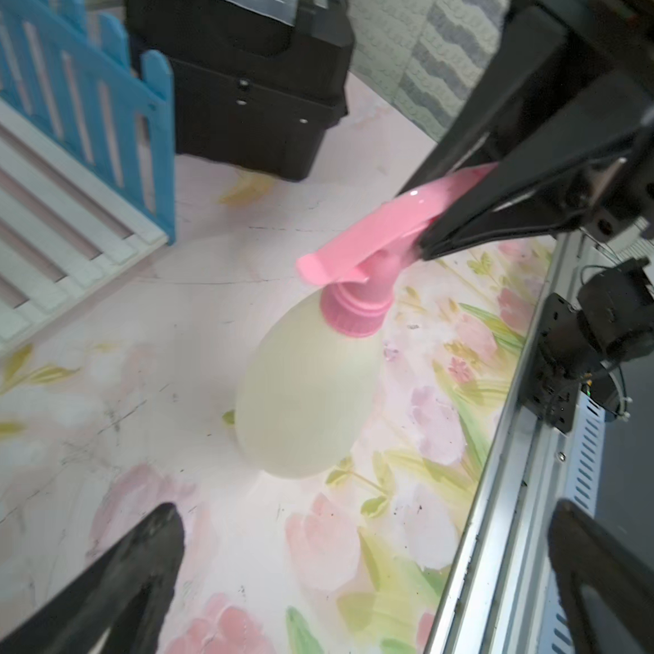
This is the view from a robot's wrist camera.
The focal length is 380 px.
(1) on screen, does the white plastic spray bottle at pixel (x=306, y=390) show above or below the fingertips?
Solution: above
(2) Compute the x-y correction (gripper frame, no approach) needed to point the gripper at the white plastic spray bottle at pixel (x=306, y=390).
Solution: 2.8 centimeters to the left; 2.7 centimeters down
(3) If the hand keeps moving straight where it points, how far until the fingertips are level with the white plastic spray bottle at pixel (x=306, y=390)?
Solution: approx. 8.3 centimeters
